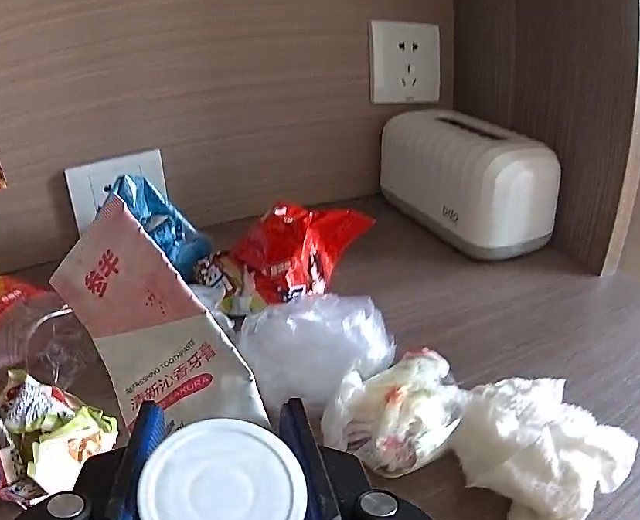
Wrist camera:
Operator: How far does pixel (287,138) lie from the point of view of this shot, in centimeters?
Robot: 43.8 cm.
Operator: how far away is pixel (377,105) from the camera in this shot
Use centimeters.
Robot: 46.3 cm.
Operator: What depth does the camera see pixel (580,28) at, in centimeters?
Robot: 32.3 cm.
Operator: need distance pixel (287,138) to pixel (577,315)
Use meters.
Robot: 0.296 m.
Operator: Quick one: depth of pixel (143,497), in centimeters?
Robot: 7.2 cm.
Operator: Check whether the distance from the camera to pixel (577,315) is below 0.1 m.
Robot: No.
